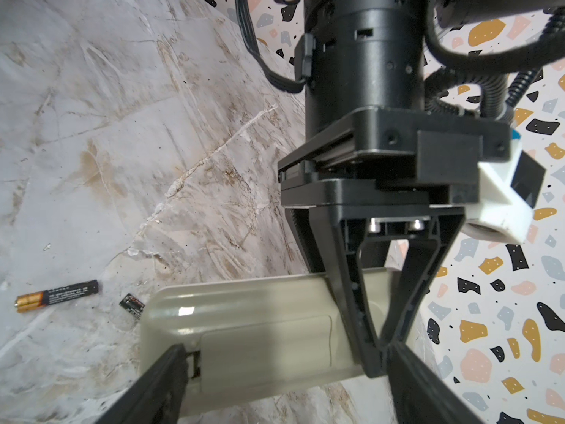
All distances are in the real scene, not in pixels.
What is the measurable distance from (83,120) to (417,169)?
0.955 feet

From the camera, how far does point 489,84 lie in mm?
113

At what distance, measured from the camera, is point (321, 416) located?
0.294 meters

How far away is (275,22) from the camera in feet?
1.913

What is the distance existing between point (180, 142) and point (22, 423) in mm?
250

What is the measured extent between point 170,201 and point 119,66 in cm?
16.0

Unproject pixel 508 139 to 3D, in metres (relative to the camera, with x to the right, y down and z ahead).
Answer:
(0.081, -0.024, 0.090)

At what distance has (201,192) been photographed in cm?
30.1

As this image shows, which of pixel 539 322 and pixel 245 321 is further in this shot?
pixel 539 322

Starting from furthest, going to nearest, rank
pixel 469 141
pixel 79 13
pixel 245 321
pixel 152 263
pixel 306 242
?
pixel 79 13 → pixel 152 263 → pixel 306 242 → pixel 245 321 → pixel 469 141

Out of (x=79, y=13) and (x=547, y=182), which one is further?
(x=547, y=182)

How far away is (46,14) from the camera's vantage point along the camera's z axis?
260mm

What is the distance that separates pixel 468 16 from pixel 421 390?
146mm

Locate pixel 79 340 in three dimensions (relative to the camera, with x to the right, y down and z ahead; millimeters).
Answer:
(-145, 86, 187)

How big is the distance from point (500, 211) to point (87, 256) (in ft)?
0.938

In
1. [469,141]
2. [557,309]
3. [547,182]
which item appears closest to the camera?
[469,141]

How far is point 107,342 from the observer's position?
0.645 ft

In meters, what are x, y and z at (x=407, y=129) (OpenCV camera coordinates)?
(0.038, -0.024, 0.077)

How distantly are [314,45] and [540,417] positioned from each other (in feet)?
2.225

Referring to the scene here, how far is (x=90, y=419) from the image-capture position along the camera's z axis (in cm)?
17.5

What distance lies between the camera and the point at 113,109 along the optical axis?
0.882 feet

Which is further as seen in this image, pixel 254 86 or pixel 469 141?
pixel 254 86

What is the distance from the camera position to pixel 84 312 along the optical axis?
0.194 metres
